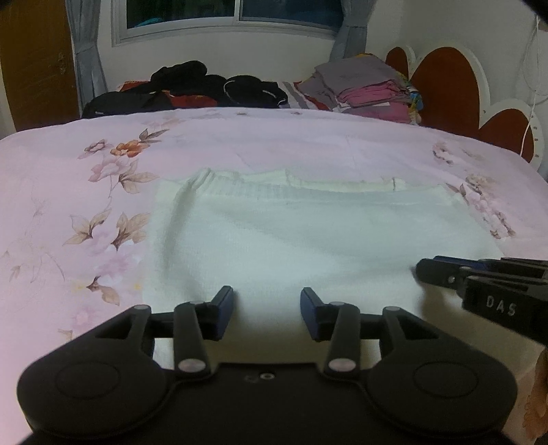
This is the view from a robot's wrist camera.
Please determine how far apart the surface at (296,105) and the surface at (109,59) are. [centimetres]
138.8 cm.

So how far away from us is the surface at (106,47) in this picture in centimetres?
115.0 cm.

Work out how far the surface at (430,266) is from the camera's viewpoint. [centimetres]
16.8 cm.

